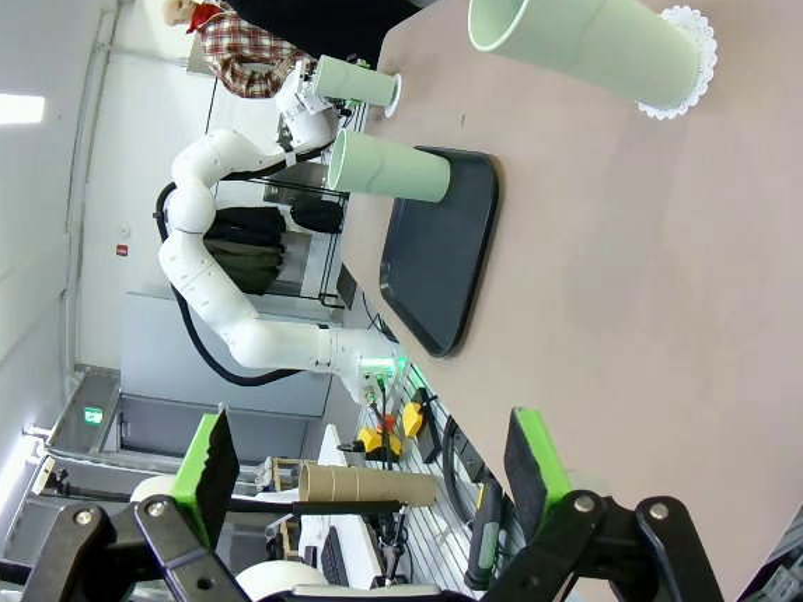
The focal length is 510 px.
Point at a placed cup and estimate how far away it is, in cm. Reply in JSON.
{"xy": [369, 164], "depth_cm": 65.0}
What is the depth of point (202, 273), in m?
1.05
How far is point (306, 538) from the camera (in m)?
1.48
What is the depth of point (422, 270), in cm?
74.7
